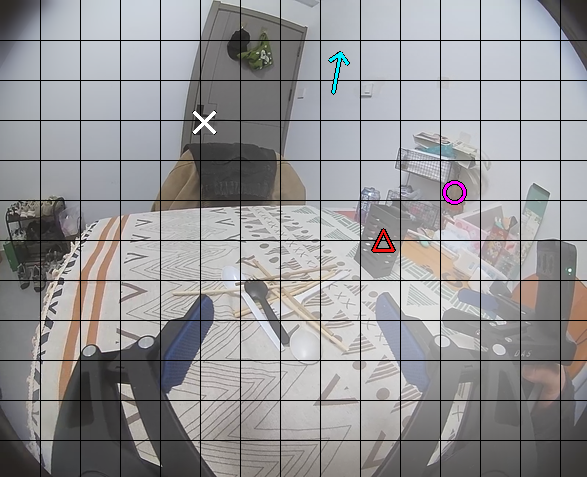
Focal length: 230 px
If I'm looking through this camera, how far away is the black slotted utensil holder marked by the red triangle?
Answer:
38.6 cm or so.
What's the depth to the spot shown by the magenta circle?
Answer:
70.2 cm, roughly.
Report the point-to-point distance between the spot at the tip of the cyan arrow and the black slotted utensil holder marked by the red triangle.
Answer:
Approximately 152.6 cm.
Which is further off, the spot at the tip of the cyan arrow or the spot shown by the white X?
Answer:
The spot shown by the white X is further away.
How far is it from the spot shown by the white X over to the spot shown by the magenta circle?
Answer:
They're about 165.2 cm apart.
